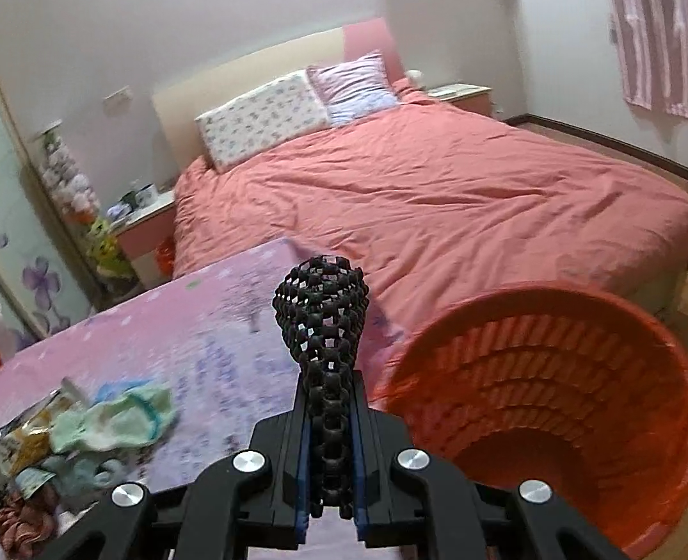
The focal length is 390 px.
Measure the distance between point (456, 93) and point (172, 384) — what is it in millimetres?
2457

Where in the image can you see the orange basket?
(543, 421)

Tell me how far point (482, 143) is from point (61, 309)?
7.342 feet

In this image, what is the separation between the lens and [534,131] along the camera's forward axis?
8.765 feet

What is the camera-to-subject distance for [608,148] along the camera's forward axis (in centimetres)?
216.1

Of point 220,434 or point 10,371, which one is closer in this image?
point 220,434

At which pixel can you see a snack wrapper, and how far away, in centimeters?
(27, 433), 27.6 centimeters

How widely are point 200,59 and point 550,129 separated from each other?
2548 mm

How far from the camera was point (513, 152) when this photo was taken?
1.243 m

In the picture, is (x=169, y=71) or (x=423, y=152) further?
(x=169, y=71)

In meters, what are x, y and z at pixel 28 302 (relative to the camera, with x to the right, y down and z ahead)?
(-1.548, 0.101, 1.485)

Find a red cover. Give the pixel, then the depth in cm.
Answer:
[429, 190], 116.3 cm

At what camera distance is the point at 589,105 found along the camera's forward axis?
217.5cm

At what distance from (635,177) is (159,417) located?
124.8 cm

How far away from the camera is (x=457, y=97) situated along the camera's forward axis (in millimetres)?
2181

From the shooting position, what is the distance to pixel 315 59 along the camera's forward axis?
6.850 feet

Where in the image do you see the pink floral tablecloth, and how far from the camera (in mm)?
[216, 332], 409 mm

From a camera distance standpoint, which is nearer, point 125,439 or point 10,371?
point 125,439

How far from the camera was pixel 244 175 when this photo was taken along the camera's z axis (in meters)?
1.807

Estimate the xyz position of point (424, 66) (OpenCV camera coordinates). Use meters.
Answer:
(0.554, -1.460, 2.387)

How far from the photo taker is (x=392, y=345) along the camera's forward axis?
63.6 centimetres

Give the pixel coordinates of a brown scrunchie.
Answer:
[24, 526]
